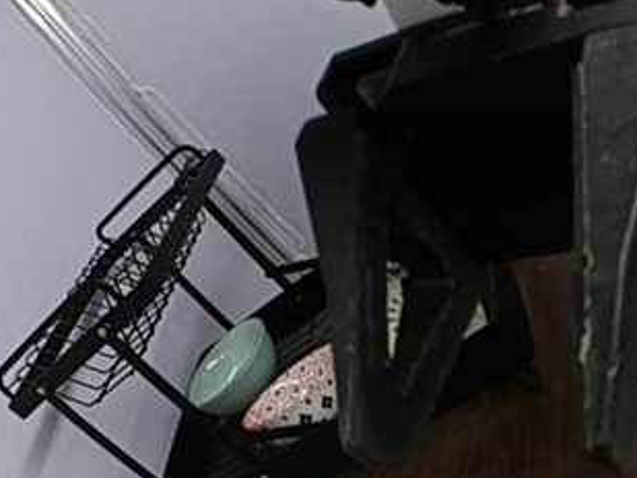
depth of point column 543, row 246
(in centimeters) 17.7cm.
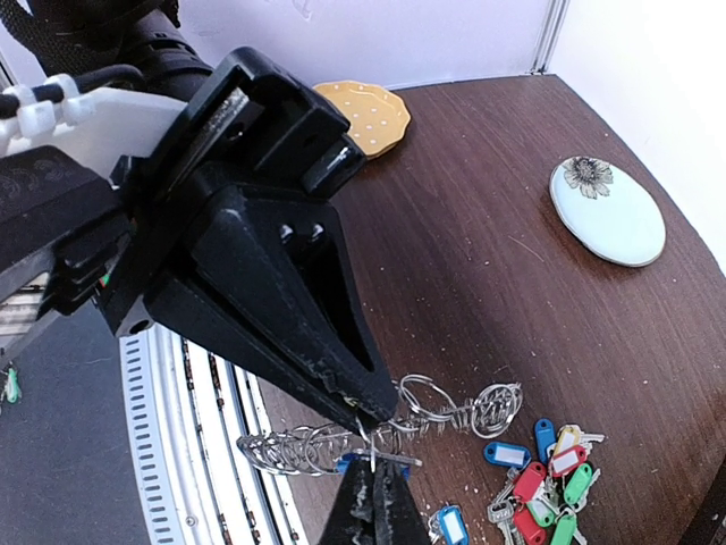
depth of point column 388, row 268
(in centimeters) 43.9cm.
